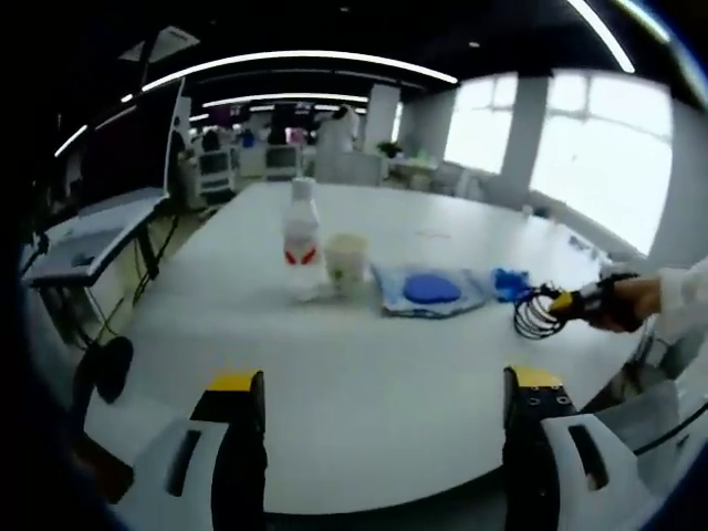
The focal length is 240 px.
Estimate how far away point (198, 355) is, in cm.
21.8
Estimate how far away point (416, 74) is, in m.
3.603
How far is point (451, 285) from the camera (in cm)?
42.1
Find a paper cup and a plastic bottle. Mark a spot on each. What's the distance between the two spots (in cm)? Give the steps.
Paper cup: at (345, 249), depth ≈ 35.1 cm
Plastic bottle: at (301, 231), depth ≈ 28.9 cm
Difference across the image ≈ 5.3 cm
Depth difference = 35.1 - 28.9 = 6.2 cm
Total distance = sqrt(difference across the image^2 + depth difference^2) = sqrt(5.3^2 + 6.2^2) = 8.2 cm
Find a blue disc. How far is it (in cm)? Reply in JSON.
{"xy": [426, 288], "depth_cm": 40.1}
